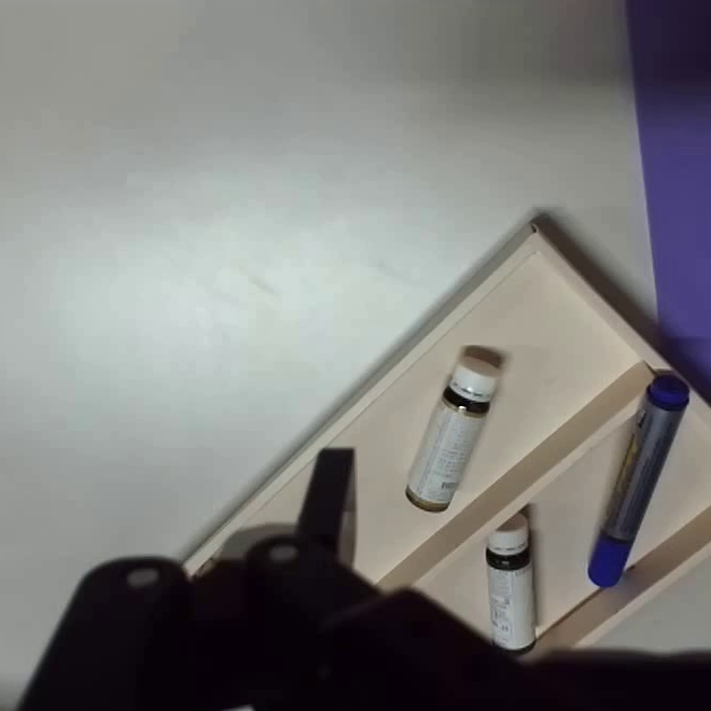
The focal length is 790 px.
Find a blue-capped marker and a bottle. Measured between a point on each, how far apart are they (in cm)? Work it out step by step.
Blue-capped marker: pixel (666, 394), depth ≈ 36.7 cm
Bottle: pixel (465, 402), depth ≈ 37.4 cm
Difference across the image ≈ 9.3 cm
Depth difference = 37.4 - 36.7 = 0.7 cm
Distance = √(difference across the image² + depth difference²) = √(9.3² + 0.7²) = 9.3 cm
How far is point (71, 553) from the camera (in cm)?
43.7
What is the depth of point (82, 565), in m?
0.44
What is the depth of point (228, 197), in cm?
35.9
